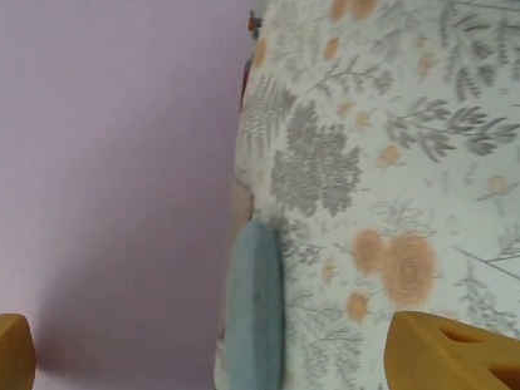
Q: What advance is still needed to bring the fingertips level with the paper at (62, 10)?
a. 10 mm b. 5 mm c. 20 mm d. 41 mm
A: c
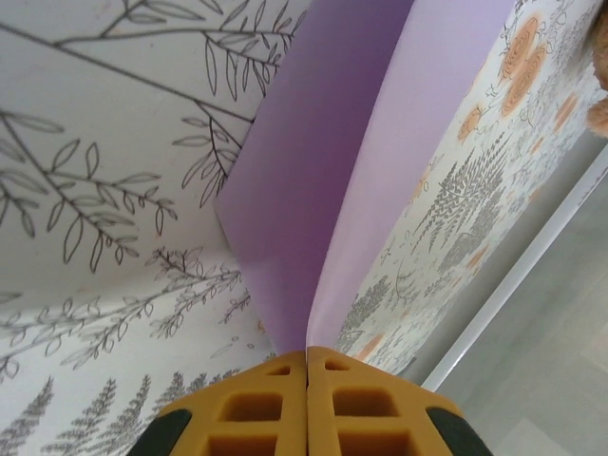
Q: What advance is still needed to bring the fingertips level with the lilac sheet at (281, 201)?
A: 17 mm
